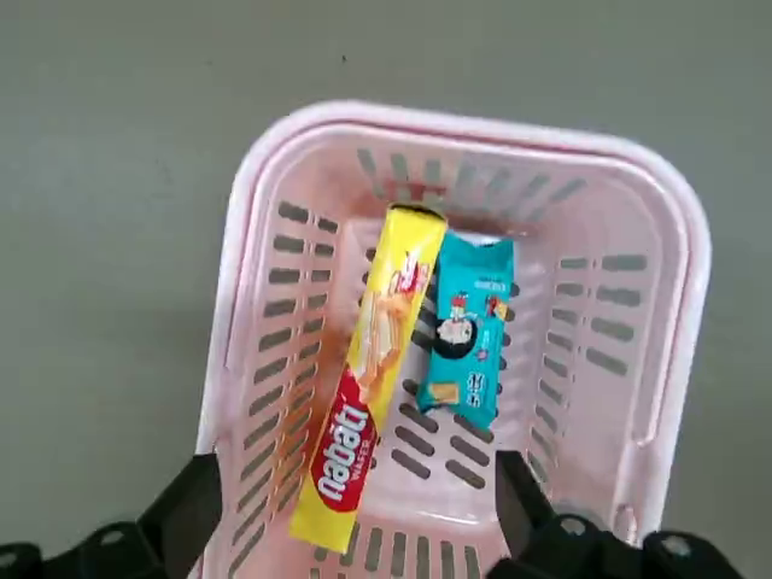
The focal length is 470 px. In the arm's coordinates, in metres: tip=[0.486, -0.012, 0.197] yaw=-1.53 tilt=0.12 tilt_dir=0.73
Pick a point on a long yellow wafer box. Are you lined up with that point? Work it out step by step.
Long yellow wafer box: at (414, 232)
Spot straight below the gripper: (386, 387)
Gap right in the image: about 0.016 m
Gap up in the image: about 0.083 m
Image right, in the arm's axes = (cos(yaw), sin(yaw)) = (cos(-1.53), sin(-1.53)) = (0.041, -0.999)
Image up, in the arm's axes = (-sin(yaw), cos(yaw)) = (0.999, 0.041)
Move = gap right * image right + gap up * image up = 0.016 * (0.041, -0.999) + 0.083 * (0.999, 0.041) = (0.084, -0.013) m
Goal = tip + move = (0.486, -0.012) + (0.084, -0.013) = (0.570, -0.025) m
Length of the move = sqrt(0.084^2 + (-0.013)^2) = 0.085 m
Lined up (within 0.02 m)? 0.085 >= 0.02, so no
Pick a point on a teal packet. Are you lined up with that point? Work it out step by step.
Teal packet: at (475, 274)
Spot straight below the gripper: (386, 387)
Gap right in the image: about 0.056 m
Gap up in the image: about 0.061 m
Image right, in the arm's axes = (cos(yaw), sin(yaw)) = (cos(-1.53), sin(-1.53)) = (0.041, -0.999)
Image up, in the arm's axes = (-sin(yaw), cos(yaw)) = (0.999, 0.041)
Move = gap right * image right + gap up * image up = 0.056 * (0.041, -0.999) + 0.061 * (0.999, 0.041) = (0.063, -0.053) m
Goal = tip + move = (0.486, -0.012) + (0.063, -0.053) = (0.549, -0.065) m
Length of the move = sqrt(0.063^2 + (-0.053)^2) = 0.082 m
Lined up (within 0.02 m)? 0.082 >= 0.02, so no
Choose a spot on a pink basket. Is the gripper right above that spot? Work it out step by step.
Pink basket: at (607, 220)
Spot straight below the gripper: (386, 387)
Gap right in the image: about 0.114 m
Gap up in the image: about 0.086 m
Image right, in the arm's axes = (cos(yaw), sin(yaw)) = (cos(-1.53), sin(-1.53)) = (0.041, -0.999)
Image up, in the arm's axes = (-sin(yaw), cos(yaw)) = (0.999, 0.041)
Move = gap right * image right + gap up * image up = 0.114 * (0.041, -0.999) + 0.086 * (0.999, 0.041) = (0.091, -0.110) m
Goal = tip + move = (0.486, -0.012) + (0.091, -0.110) = (0.577, -0.122) m
Length of the move = sqrt(0.091^2 + (-0.110)^2) = 0.143 m
Lined up (within 0.02 m)? 0.143 >= 0.02, so no
